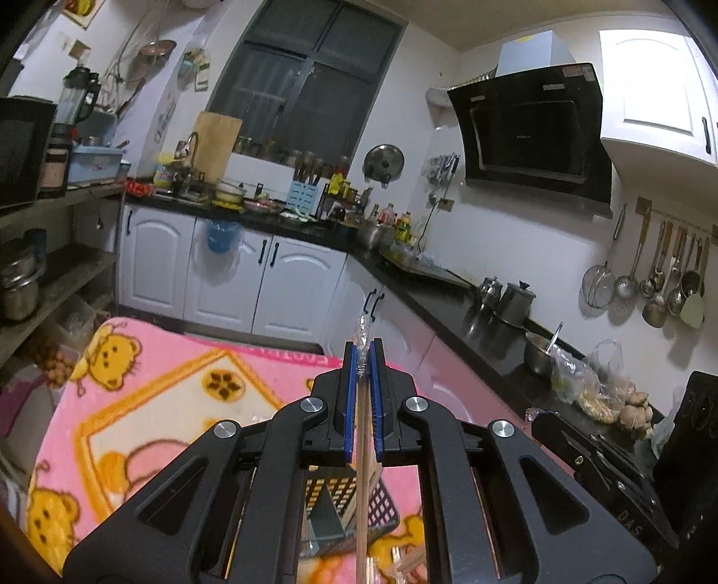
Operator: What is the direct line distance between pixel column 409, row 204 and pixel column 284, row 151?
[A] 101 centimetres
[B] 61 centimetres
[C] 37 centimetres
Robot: [A]
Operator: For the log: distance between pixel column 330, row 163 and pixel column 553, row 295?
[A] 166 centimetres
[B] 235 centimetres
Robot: [A]
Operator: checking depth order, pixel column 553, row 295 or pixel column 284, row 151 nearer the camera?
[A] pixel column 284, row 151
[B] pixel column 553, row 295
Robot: [B]
